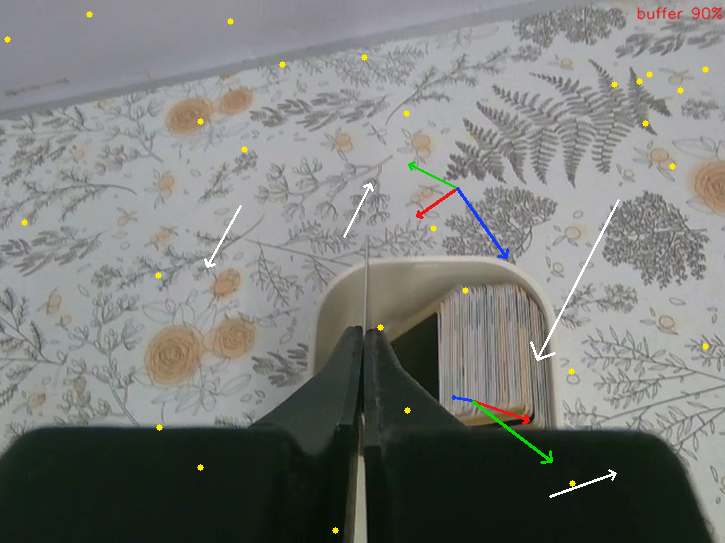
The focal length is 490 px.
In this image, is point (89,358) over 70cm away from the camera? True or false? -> false
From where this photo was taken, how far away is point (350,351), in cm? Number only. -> 12
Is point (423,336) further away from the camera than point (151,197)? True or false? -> false
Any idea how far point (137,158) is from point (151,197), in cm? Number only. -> 4
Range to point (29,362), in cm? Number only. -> 33
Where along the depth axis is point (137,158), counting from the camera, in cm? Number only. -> 39
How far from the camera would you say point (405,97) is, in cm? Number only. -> 37
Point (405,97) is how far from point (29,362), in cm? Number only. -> 32
